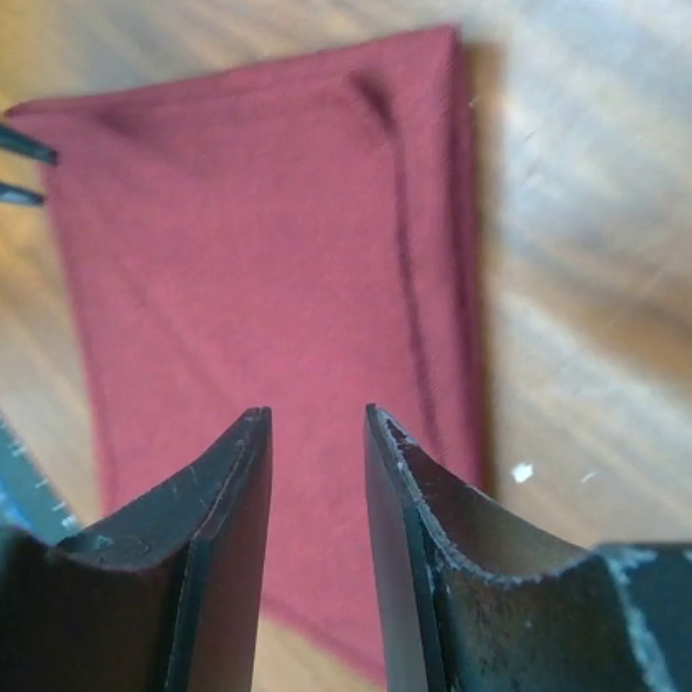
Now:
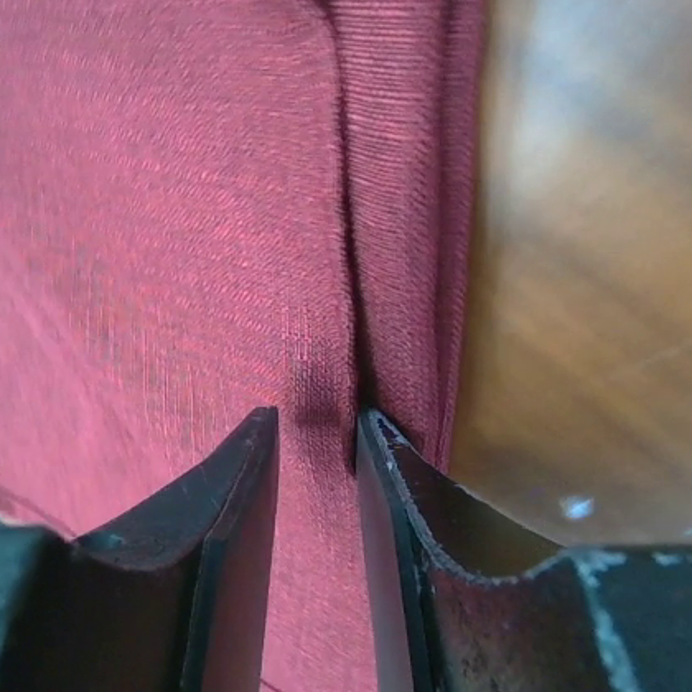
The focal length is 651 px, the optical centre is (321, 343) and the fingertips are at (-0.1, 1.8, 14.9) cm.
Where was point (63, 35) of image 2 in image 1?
[227, 171]
